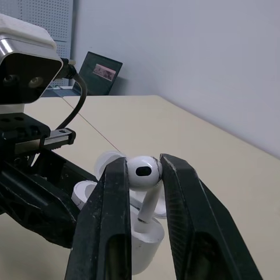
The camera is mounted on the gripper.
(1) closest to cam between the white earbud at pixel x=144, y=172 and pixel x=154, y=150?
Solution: Going with the white earbud at pixel x=144, y=172.
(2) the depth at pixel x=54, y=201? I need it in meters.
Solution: 0.105 meters or so.
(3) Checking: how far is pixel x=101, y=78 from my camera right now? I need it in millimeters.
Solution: Pixel x=101, y=78 sits about 1076 millimeters away.
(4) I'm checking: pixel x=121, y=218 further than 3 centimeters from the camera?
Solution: yes
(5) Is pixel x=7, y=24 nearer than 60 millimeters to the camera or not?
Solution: no
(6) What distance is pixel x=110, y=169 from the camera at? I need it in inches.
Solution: Pixel x=110, y=169 sits about 3.3 inches away.
